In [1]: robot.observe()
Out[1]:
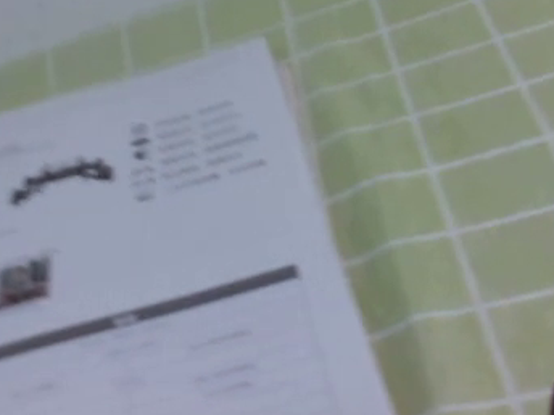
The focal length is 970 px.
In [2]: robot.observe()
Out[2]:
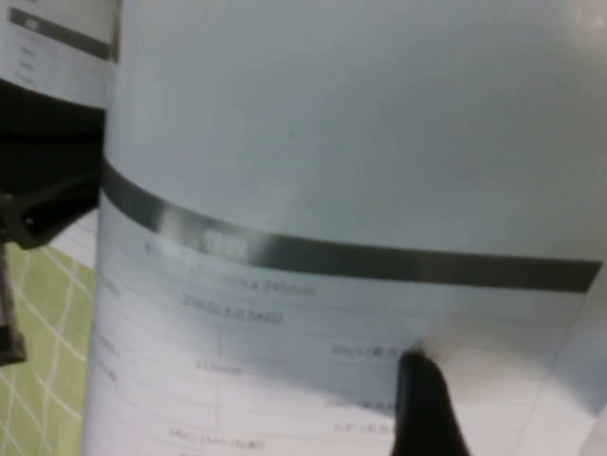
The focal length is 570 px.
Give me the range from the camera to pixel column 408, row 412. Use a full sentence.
Seen from the camera, pixel column 408, row 412 lies at a depth of 9.2 cm.
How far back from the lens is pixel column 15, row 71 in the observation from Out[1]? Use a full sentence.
The photo places pixel column 15, row 71 in the observation from Out[1] at a depth of 59.8 cm.
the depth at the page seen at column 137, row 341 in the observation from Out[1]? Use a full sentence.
Along the camera's viewing axis, the page seen at column 137, row 341 in the observation from Out[1] is 37.6 cm out.
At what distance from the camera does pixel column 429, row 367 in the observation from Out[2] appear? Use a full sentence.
The z-distance from the camera to pixel column 429, row 367 in the observation from Out[2] is 10.7 cm.
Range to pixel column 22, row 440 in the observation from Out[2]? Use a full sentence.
The scene depth at pixel column 22, row 440 in the observation from Out[2] is 39.6 cm.
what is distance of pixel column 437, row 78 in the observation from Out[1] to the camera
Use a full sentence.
Pixel column 437, row 78 in the observation from Out[1] lies at roughly 46.1 cm from the camera.
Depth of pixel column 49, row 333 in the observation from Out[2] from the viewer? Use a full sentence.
Seen from the camera, pixel column 49, row 333 in the observation from Out[2] lies at a depth of 35.4 cm.
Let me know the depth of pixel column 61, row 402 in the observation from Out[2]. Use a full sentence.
From the lens, pixel column 61, row 402 in the observation from Out[2] is about 35.6 cm away.
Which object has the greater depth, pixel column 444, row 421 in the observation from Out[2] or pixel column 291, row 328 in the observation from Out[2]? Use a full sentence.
Of pixel column 444, row 421 in the observation from Out[2] and pixel column 291, row 328 in the observation from Out[2], the one with the larger depth is pixel column 291, row 328 in the observation from Out[2].
